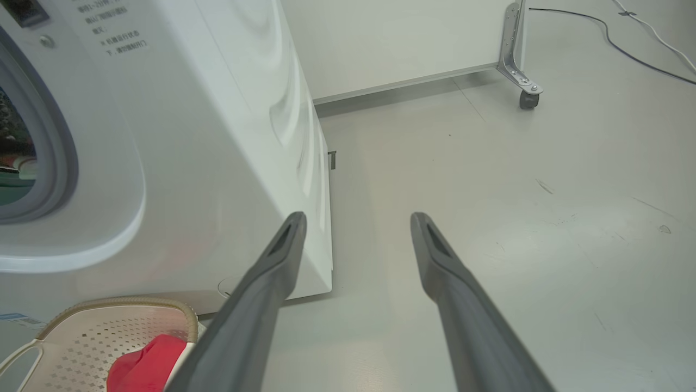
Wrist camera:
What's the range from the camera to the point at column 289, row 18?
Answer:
about 0.675 m
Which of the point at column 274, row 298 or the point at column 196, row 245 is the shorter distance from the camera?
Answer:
the point at column 274, row 298
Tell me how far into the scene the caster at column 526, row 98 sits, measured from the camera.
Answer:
about 0.716 m
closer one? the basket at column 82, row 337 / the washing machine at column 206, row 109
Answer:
the washing machine
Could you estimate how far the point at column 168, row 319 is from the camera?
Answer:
about 0.408 m
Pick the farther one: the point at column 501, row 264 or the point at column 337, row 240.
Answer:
the point at column 337, row 240
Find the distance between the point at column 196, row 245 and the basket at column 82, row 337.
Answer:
about 0.310 m
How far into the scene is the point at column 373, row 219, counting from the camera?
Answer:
about 0.601 m
